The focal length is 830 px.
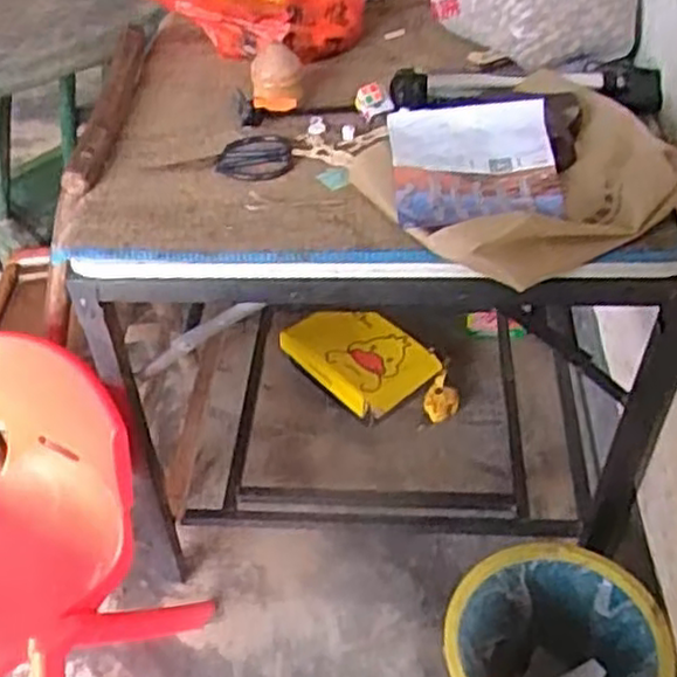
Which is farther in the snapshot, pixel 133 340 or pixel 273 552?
pixel 133 340

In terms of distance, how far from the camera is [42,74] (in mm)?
1319

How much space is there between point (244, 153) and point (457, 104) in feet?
0.857

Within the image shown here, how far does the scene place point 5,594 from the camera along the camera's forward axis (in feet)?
3.527

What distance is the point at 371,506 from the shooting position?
4.213 ft

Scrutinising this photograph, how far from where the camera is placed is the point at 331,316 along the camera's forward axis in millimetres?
1646

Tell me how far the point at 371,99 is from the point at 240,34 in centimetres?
24.3

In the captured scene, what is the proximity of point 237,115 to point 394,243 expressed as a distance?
332mm

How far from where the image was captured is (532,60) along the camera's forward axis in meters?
1.115

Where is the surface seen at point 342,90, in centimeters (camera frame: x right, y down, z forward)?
(0.5, -35.1, 118.7)

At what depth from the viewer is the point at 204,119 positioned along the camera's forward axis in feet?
3.573

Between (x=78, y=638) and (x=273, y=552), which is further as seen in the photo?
(x=273, y=552)

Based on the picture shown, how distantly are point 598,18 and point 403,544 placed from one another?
0.823 metres

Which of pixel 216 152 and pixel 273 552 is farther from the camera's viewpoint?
pixel 273 552

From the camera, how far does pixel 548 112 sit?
0.963 m

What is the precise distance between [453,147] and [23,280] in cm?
90.4

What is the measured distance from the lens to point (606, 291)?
856 mm

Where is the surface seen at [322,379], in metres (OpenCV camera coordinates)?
(-0.032, 0.079, 1.601)

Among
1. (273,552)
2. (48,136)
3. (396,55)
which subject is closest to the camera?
(396,55)

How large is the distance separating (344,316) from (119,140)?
68.6 centimetres

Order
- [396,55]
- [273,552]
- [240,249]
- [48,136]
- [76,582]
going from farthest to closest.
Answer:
[48,136] → [273,552] → [396,55] → [76,582] → [240,249]

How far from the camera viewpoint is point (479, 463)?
59.16 inches

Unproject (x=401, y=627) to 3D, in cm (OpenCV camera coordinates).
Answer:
(9.9, 45.4, 129.3)
